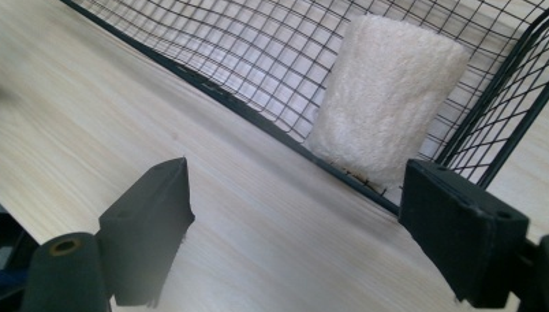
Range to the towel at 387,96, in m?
0.144 metres
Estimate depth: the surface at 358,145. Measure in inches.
5.8 inches
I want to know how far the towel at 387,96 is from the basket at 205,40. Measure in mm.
167 millimetres
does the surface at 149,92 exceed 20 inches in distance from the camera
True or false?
False
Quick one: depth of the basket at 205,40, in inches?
9.7 inches
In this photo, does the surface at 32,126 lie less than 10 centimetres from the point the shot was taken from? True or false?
False
